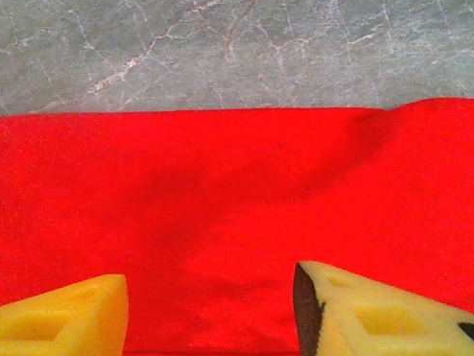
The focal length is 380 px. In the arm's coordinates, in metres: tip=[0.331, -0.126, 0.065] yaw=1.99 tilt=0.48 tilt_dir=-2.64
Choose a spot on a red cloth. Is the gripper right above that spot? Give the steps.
Red cloth: pixel (203, 204)
Spot straight below the gripper: (216, 239)
Error right in the image ≈ -0.004 m
Error up in the image ≈ 0.013 m
Image right, in the arm's axes = (cos(yaw), sin(yaw)) = (cos(1.99), sin(1.99)) = (-0.407, 0.913)
Image up, in the arm's axes = (-sin(yaw), cos(yaw)) = (-0.913, -0.407)
Move = error right · image right + error up · image up = -0.004 · (-0.407, 0.913) + 0.013 · (-0.913, -0.407) = (-0.010, -0.009) m
Target = tip + move = (0.331, -0.126) + (-0.010, -0.009) = (0.321, -0.135) m
Distance to move = √((-0.010)² + (-0.009)²) = 0.013 m
Lined up (within 0.02 m)? 0.013 < 0.02, so yes
